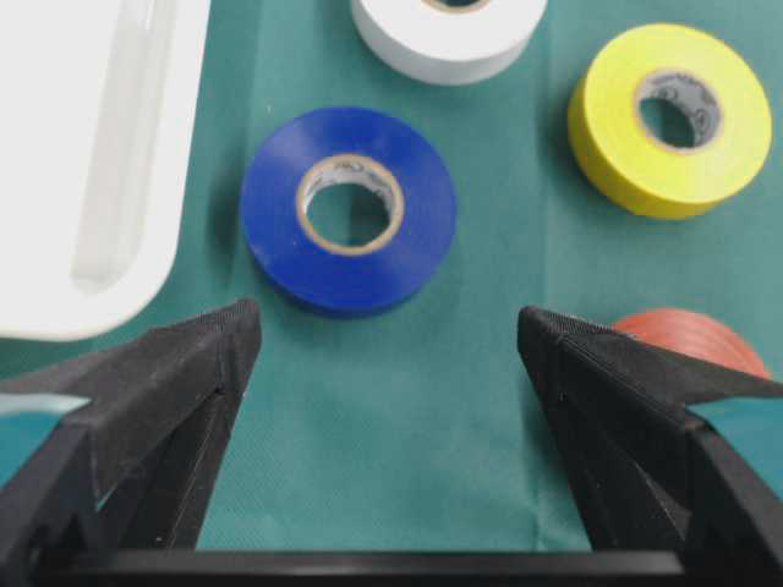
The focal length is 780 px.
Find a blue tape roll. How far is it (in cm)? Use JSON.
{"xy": [330, 146], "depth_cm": 27.3}
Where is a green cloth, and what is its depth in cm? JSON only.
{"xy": [393, 431], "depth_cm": 26.8}
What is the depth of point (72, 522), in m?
0.088
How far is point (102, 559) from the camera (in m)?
0.083
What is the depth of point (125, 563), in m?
0.081
